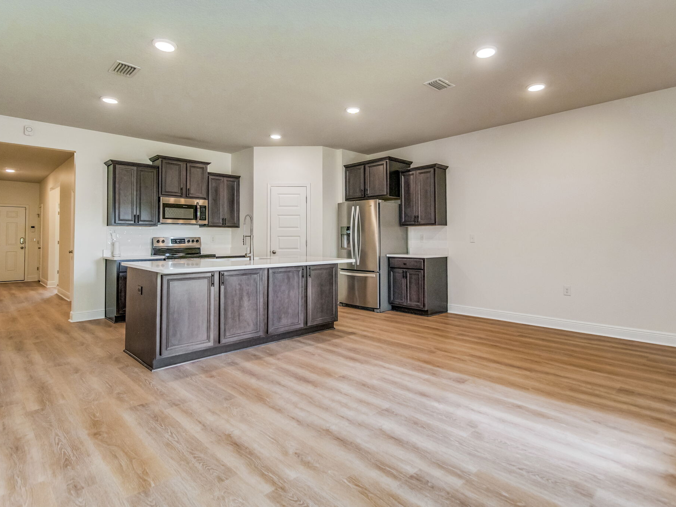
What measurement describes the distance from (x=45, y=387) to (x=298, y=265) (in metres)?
2.28

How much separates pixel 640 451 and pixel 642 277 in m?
2.76

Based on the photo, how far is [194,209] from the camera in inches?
237

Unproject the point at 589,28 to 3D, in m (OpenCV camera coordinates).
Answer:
(1.83, -1.64, 2.69)

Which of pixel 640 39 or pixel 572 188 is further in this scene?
pixel 572 188

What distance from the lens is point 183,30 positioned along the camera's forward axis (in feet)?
9.33

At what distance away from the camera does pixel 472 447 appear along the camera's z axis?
76.8 inches

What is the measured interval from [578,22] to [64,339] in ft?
18.5

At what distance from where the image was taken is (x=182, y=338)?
3331mm

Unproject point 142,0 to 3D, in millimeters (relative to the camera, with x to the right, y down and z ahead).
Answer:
(-1261, -1638, 2507)

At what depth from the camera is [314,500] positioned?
1.58 metres

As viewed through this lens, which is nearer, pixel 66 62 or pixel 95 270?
pixel 66 62

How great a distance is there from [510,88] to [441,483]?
363 cm

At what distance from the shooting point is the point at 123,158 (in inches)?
225

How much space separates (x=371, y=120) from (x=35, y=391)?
14.1 feet

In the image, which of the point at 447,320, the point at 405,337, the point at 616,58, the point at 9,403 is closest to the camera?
the point at 9,403

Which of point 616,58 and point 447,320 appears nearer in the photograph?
point 616,58

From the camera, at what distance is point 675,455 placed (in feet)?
6.01

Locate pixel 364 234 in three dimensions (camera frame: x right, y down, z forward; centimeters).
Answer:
(42, -29, 584)

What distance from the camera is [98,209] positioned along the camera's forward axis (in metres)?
5.52

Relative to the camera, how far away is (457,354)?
3.53m

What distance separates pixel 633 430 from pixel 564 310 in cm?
266

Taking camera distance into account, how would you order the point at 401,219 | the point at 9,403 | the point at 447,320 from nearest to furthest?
1. the point at 9,403
2. the point at 447,320
3. the point at 401,219
